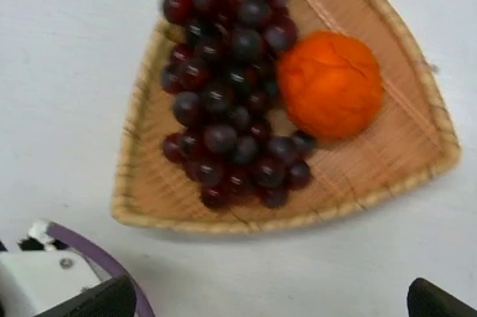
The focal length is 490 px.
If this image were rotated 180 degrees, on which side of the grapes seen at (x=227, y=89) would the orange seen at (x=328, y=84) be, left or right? Left
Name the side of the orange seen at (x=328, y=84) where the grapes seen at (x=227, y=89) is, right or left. Left
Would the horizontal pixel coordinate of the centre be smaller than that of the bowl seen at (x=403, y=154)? Yes
